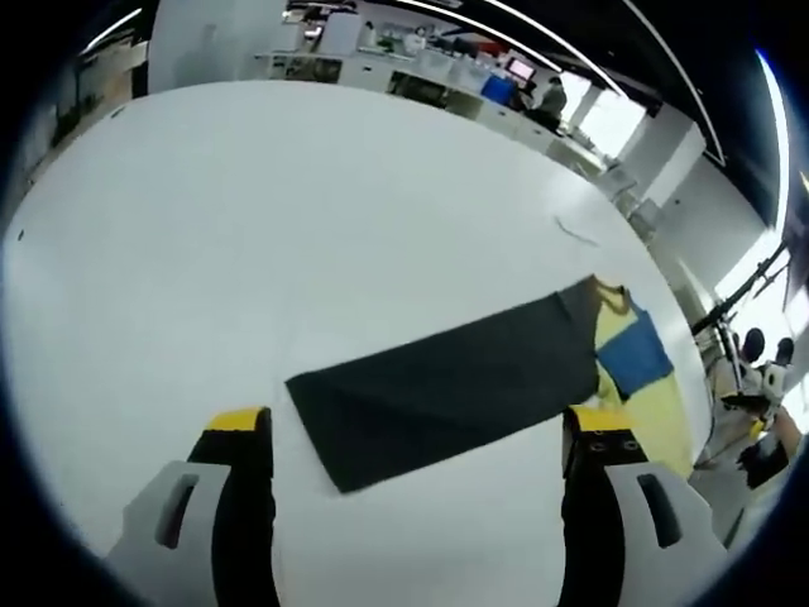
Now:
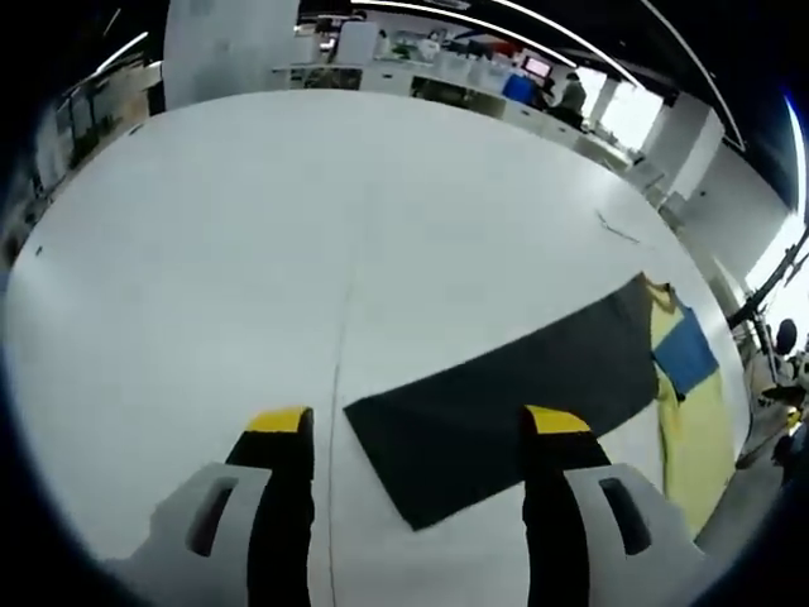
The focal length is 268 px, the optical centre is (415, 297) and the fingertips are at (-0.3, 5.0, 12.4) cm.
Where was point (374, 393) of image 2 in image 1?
[315, 369]
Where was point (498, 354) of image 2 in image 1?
[433, 341]
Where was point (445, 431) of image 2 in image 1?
[374, 407]
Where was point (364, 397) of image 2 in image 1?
[304, 372]
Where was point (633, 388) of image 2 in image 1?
[571, 384]
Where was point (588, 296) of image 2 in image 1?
[533, 294]
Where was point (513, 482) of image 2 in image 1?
[437, 459]
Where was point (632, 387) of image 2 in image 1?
[569, 382]
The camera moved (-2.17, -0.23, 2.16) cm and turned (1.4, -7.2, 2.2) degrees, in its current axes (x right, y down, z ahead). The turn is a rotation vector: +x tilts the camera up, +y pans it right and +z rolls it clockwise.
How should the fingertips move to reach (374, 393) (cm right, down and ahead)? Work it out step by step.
Same point in image 1: (315, 369)
Lens distortion: too large to triangulate
Depth ≈ 15.6 cm
Right of the camera ≈ -2.5 cm
Down from the camera ≈ 5.9 cm
From the fingertips = (right, down, depth) - fingertips = (-2.5, 5.9, 15.6) - (-0.3, 5.0, 12.4) = (-2.2, 0.9, 3.2) cm
Would the fingertips close on that exact spot? no
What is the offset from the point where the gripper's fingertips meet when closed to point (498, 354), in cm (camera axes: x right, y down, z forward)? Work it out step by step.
Same point in image 1: (433, 341)
Lens distortion: too large to triangulate
Depth ≈ 19.1 cm
Right of the camera ≈ 6.2 cm
Down from the camera ≈ 4.3 cm
From the fingertips = (right, down, depth) - fingertips = (6.2, 4.3, 19.1) - (-0.3, 5.0, 12.4) = (6.5, -0.7, 6.7) cm
Would the fingertips close on that exact spot? no
